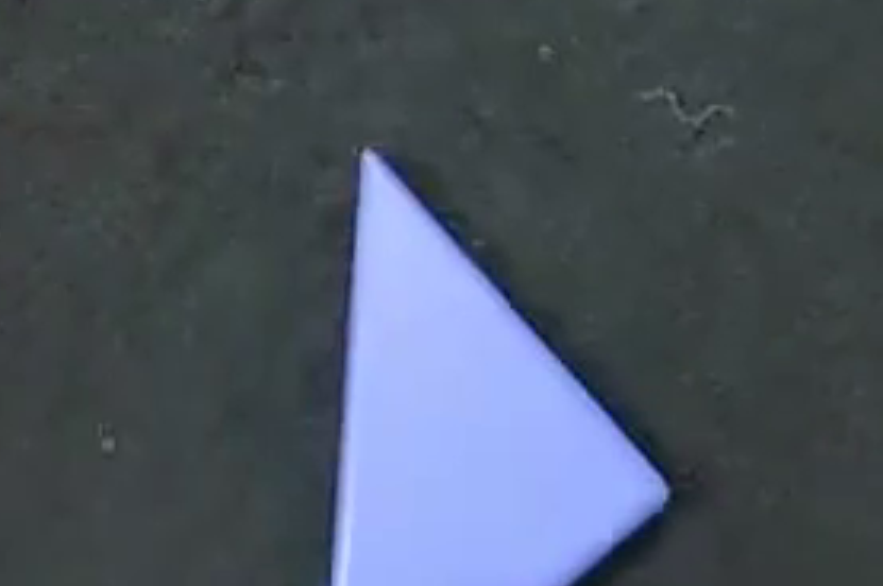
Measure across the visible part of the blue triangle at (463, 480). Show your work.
Real size ≈ 3.7 cm
Edge pixels: (338, 472), (666, 494)
Size in the image = √((666 - 338)² + (494 - 472)²) = 329 px
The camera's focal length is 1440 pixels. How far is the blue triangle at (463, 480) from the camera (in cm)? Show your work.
Depth = focal length × real size / size in the image = 1440 × 3.7 / 329 = 16.2 cm
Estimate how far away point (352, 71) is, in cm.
16.5
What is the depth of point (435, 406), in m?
0.163
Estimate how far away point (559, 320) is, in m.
0.163
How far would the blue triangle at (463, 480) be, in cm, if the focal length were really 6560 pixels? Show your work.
Depth = focal length × real size / size in the image = 6560 × 3.7 / 329 = 73.8 cm
